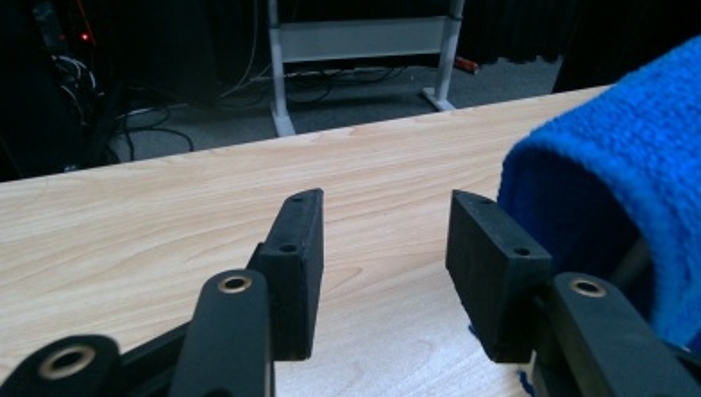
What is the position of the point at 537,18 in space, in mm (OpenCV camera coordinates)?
(1018, -980, 2105)

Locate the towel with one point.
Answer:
(630, 165)

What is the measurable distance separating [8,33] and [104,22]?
0.593 meters

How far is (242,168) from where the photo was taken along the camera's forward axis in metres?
0.325

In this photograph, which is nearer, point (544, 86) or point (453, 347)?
point (453, 347)

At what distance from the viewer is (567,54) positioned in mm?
1304

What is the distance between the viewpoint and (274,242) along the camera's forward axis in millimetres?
79

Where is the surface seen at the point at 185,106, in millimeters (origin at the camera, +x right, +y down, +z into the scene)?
(-730, -406, 1698)

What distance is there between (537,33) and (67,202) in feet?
8.028

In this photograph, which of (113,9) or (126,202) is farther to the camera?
(113,9)

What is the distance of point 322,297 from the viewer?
0.233 metres

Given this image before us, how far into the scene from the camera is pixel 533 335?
76 mm

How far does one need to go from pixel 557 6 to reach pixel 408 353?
244.7 centimetres

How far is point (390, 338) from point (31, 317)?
0.201 metres

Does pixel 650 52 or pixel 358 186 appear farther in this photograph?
pixel 650 52

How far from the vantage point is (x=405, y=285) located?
243 millimetres

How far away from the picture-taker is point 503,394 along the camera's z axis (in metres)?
0.194

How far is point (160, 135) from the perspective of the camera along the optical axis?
4.964 feet
